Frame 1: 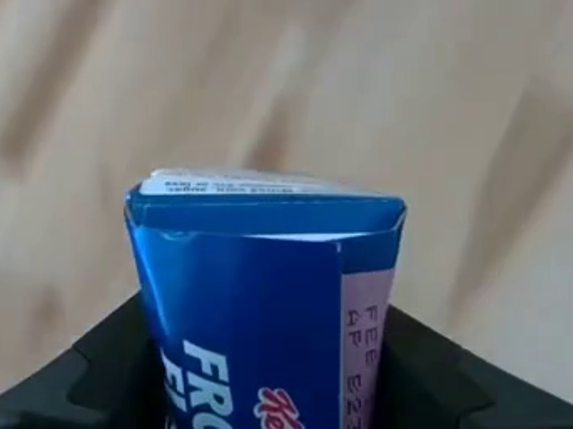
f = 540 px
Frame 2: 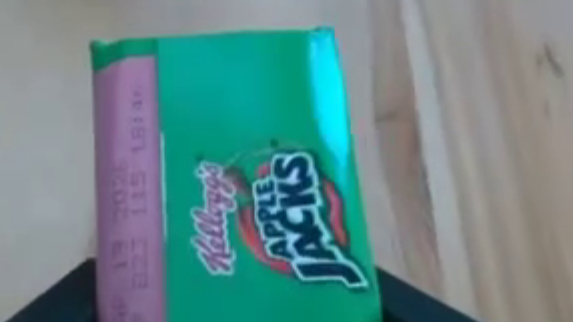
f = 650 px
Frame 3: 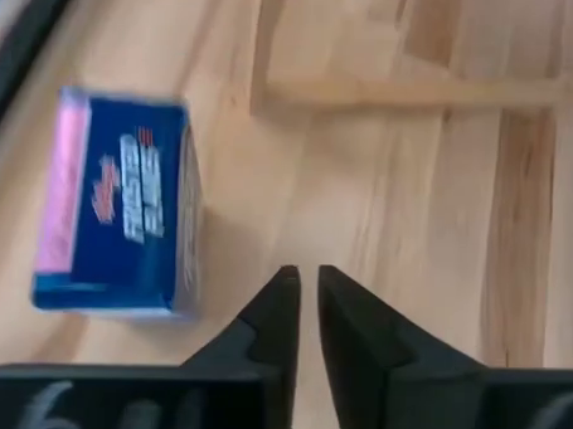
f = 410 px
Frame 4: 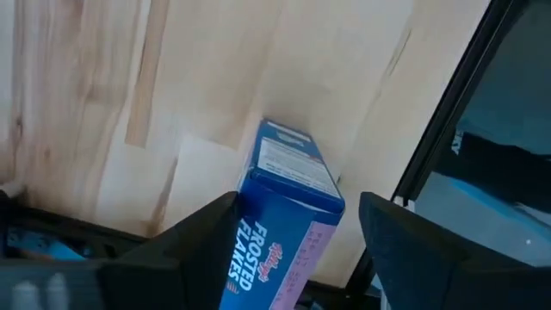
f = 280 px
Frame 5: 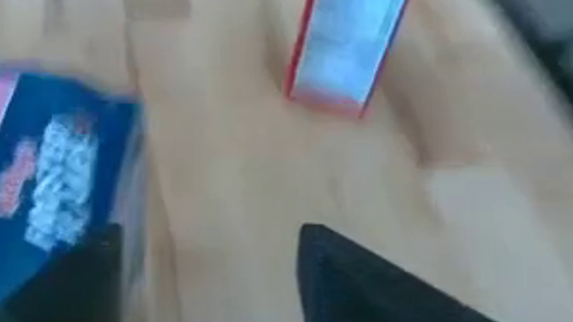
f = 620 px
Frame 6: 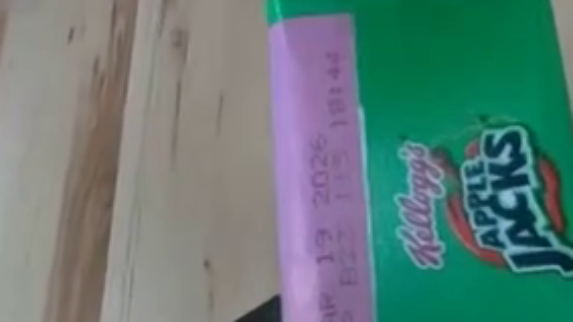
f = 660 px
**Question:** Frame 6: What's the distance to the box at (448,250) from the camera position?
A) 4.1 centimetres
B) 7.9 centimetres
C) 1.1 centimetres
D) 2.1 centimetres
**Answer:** B

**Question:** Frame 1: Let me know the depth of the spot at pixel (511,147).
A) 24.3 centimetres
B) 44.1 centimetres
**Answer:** A

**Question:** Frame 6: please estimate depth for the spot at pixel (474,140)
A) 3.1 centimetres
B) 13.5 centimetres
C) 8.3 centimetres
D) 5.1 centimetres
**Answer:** C

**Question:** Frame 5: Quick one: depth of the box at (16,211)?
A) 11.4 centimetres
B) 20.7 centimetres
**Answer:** A

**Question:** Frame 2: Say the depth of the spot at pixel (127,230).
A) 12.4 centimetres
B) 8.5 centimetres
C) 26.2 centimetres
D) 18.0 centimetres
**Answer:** B

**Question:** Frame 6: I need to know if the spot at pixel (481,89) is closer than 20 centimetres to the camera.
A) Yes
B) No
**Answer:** A

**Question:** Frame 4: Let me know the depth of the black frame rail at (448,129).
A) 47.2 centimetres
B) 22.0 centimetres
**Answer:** B

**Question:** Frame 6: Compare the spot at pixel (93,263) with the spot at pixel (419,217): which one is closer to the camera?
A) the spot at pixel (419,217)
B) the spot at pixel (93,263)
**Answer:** A

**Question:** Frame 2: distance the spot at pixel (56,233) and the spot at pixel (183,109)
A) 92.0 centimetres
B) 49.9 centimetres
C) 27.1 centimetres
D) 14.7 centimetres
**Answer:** D

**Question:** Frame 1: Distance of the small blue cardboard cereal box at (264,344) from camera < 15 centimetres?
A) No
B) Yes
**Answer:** B

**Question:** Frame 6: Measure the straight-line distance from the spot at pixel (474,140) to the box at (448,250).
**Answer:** 1.5 centimetres

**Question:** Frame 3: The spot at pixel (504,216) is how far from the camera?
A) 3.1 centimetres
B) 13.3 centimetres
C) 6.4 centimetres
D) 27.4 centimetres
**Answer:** D

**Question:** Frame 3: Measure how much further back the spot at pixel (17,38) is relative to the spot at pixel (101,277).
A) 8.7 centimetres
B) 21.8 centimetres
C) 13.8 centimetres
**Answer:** C

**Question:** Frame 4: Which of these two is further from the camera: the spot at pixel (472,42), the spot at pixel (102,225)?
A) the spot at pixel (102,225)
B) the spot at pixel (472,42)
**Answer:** A

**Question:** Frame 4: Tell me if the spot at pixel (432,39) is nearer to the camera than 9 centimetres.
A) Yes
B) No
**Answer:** B

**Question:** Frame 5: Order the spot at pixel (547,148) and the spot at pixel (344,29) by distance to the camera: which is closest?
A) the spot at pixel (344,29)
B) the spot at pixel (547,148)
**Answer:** A

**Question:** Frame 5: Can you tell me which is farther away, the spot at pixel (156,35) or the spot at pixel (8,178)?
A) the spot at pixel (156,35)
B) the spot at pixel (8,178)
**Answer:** A

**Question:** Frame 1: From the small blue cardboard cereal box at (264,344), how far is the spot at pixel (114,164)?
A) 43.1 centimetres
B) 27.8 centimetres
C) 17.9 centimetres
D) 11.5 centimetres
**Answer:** C

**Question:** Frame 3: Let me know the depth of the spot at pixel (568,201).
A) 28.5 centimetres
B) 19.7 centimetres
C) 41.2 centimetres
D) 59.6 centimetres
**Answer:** A

